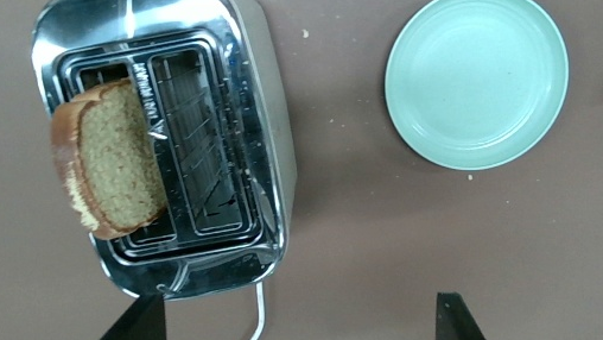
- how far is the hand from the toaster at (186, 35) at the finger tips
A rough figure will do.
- about 22 cm
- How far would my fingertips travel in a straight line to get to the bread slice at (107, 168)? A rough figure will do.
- about 21 cm
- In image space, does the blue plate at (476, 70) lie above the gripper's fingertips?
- yes
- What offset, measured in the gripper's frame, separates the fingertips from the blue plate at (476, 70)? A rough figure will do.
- right 17 cm, then up 10 cm, then forward 36 cm
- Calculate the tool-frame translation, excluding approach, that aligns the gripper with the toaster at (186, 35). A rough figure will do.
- left 9 cm, then up 11 cm
